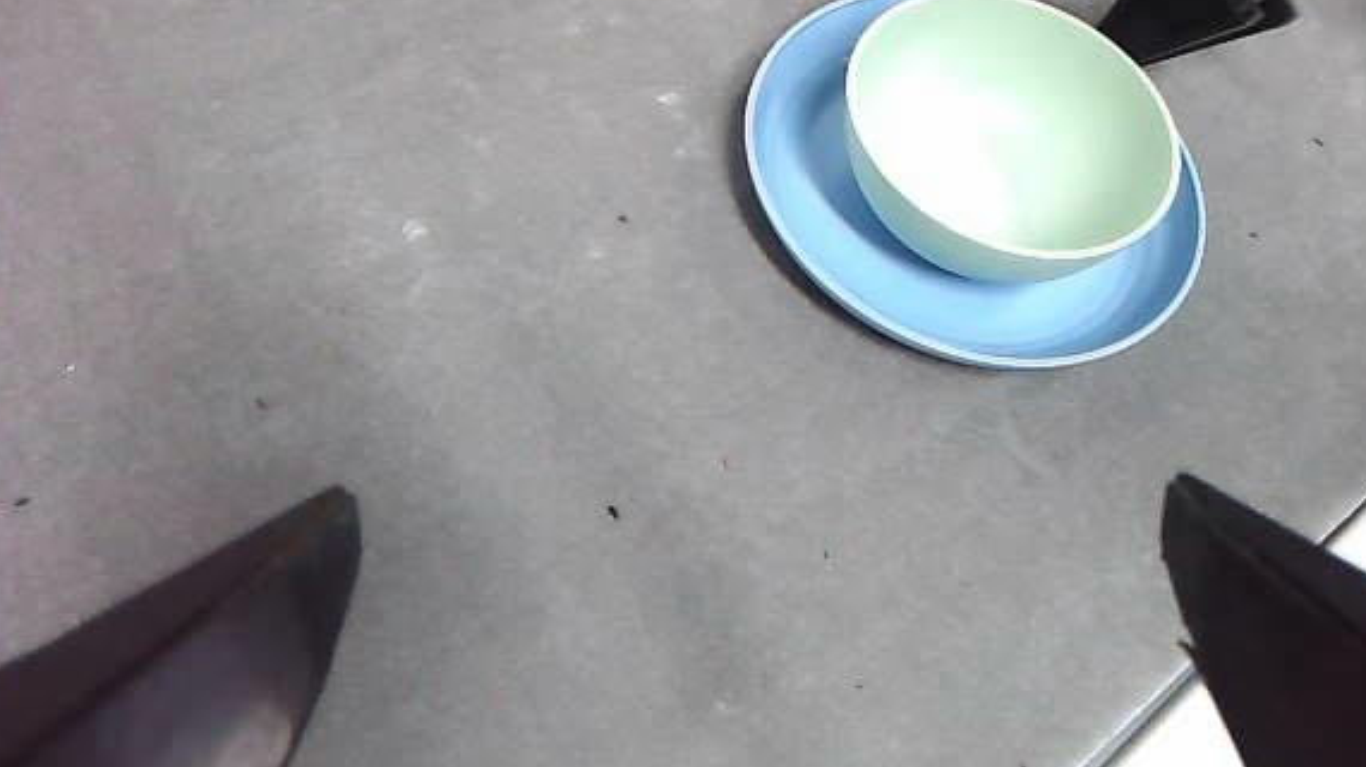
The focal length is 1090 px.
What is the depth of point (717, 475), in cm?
38.6
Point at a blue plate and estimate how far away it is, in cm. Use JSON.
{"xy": [1091, 315], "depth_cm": 44.4}
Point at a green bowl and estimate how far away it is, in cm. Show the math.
Location: (1012, 140)
Edge pixels: (849, 135), (1175, 135)
Size in pixels = 1175 − 849 = 326 px
Actual size ≈ 13.3 cm
Depth = focal length × actual size ÷ size in pixels = 1090 × 13.3 ÷ 326 = 44.5 cm
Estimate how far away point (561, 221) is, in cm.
43.4
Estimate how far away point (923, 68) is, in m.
0.47
